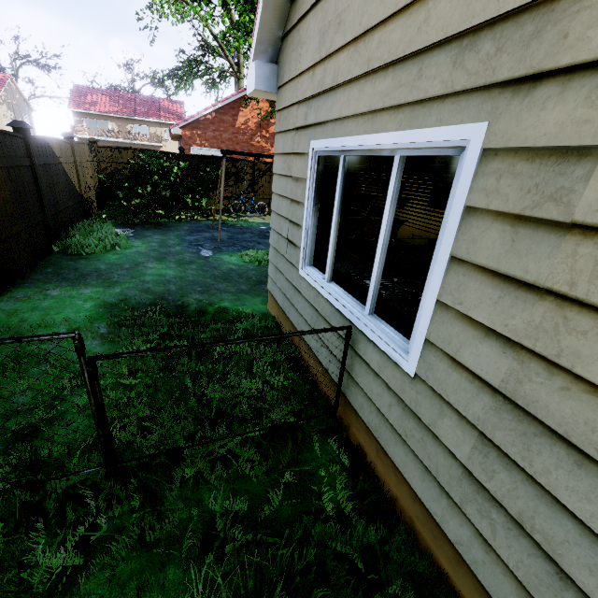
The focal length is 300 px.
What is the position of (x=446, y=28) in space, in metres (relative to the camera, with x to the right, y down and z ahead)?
(0.73, -1.34, 1.48)

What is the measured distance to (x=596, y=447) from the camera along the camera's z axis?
1.05 metres

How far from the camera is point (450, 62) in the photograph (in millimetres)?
1481

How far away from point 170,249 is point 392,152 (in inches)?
264

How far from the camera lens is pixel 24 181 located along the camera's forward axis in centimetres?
557

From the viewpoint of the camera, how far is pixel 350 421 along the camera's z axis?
2709 mm

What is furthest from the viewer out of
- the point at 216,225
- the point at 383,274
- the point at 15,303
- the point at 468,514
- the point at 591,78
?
the point at 216,225

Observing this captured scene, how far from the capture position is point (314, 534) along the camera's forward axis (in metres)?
1.94

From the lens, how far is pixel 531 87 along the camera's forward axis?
1168 mm

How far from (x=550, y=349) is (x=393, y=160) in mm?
1548

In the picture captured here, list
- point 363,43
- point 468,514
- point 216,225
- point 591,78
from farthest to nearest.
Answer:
point 216,225 > point 363,43 > point 468,514 > point 591,78

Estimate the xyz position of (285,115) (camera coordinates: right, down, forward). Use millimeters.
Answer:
(-164, -2226, 3625)

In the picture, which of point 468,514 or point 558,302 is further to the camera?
point 468,514

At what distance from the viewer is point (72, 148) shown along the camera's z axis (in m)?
8.30

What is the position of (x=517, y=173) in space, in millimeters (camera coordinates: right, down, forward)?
(901, -519, 1234)

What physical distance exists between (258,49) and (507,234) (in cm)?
392

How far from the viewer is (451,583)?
174cm

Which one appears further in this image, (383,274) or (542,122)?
(383,274)

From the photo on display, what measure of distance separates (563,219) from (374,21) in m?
1.85

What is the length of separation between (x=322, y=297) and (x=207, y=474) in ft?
5.92

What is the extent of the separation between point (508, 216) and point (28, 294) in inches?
235

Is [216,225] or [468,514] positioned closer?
[468,514]

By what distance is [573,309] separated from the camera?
1.09 m
